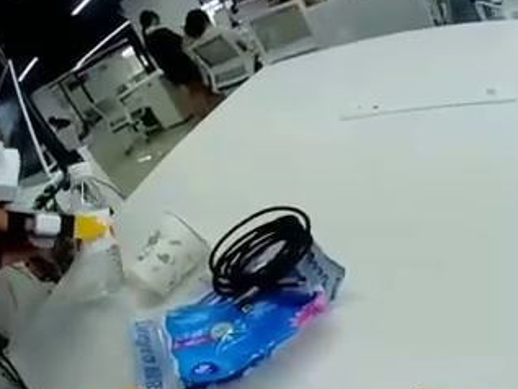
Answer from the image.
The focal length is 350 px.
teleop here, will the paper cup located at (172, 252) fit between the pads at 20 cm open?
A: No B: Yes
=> B
